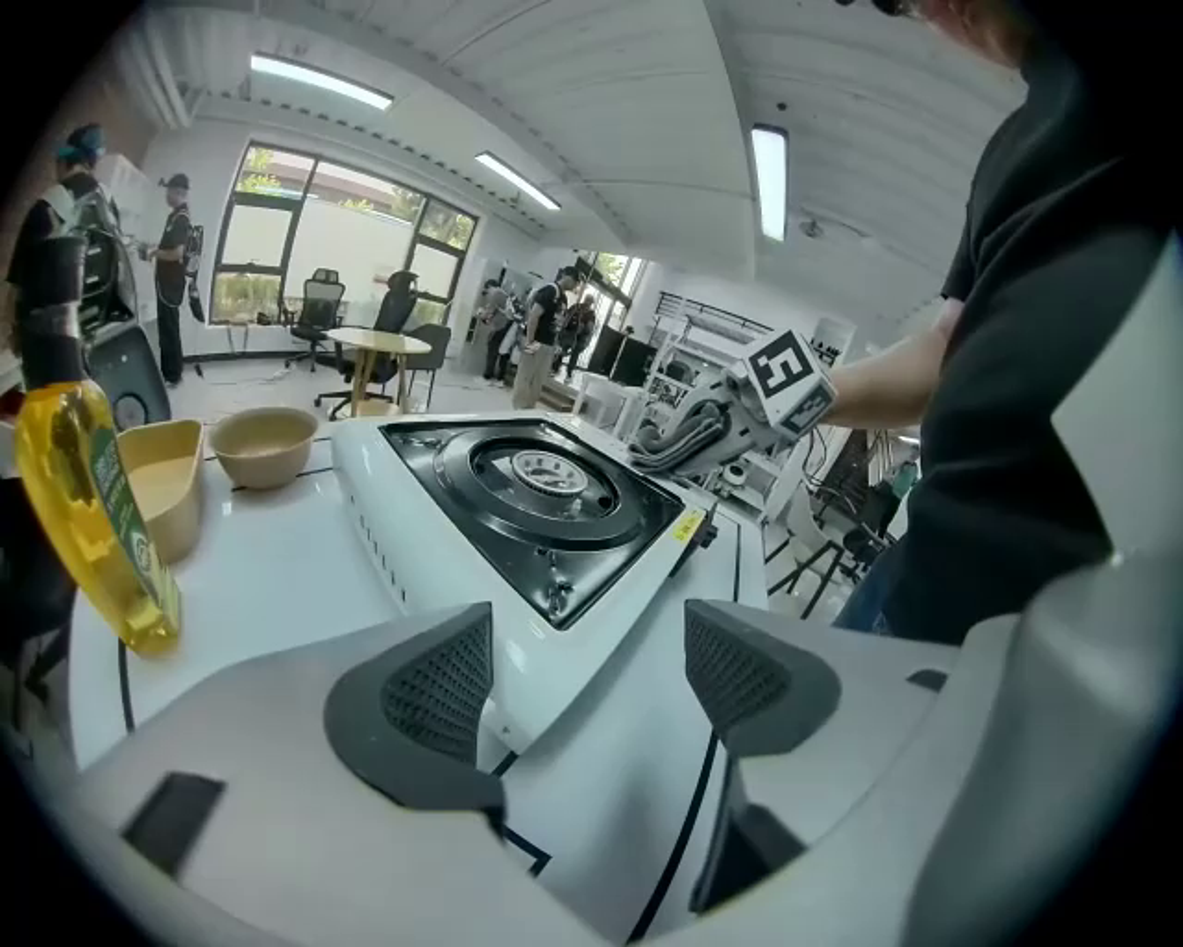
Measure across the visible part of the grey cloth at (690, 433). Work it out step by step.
Real span ≈ 11.5 cm
Endpoints: (633, 458), (726, 418)
Span in pixels = √((726 - 633)² + (458 - 418)²) = 101 px
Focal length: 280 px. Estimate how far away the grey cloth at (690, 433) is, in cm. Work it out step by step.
Distance = focal length × real span / span in pixels = 280 × 11.5 / 101 = 31.9 cm
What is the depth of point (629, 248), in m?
3.799
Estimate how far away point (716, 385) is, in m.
0.308
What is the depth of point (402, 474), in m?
0.180
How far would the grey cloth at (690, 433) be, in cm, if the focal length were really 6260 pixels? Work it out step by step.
Distance = focal length × real span / span in pixels = 6260 × 11.5 / 101 = 712.8 cm
